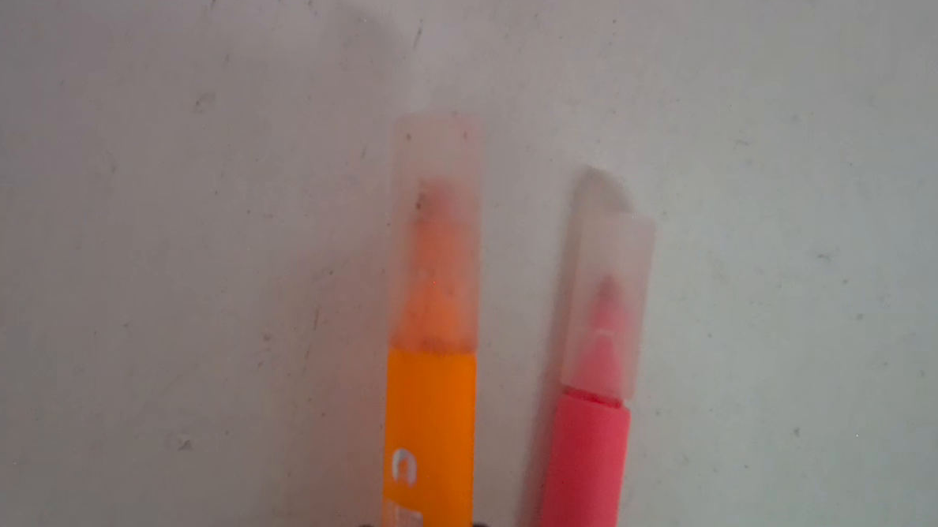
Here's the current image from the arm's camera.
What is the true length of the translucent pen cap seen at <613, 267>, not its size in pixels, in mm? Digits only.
40
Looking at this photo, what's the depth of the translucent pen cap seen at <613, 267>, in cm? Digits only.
12.2
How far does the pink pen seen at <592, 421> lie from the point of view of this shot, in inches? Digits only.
4.4
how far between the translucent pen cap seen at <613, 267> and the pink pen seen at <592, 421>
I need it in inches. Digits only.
1.3
